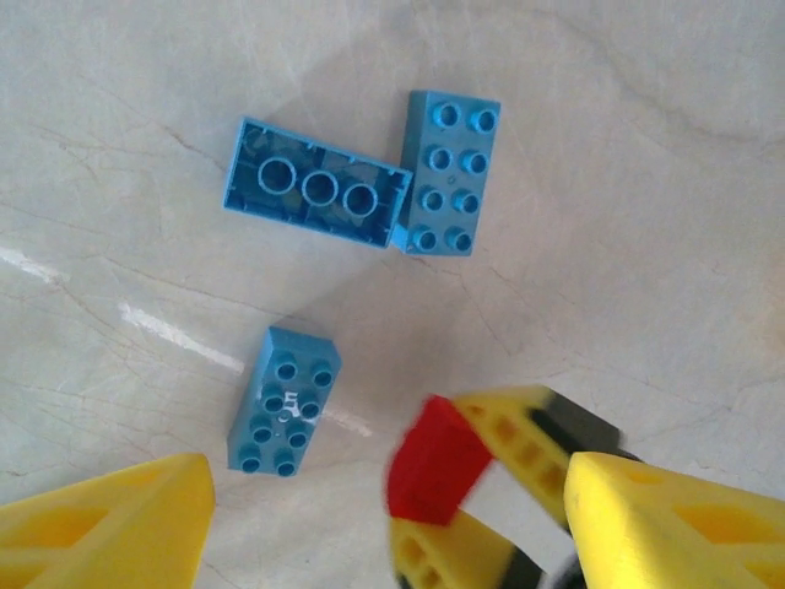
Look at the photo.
- If the end effector travels 6.9 cm straight along where it's pointed, does it stop short of the smaller blue brick at pixel (450, 128)? (yes/no)
- Yes
- Left or right: where is the smaller blue brick at pixel (450, 128) relative to the jaws?
- Right
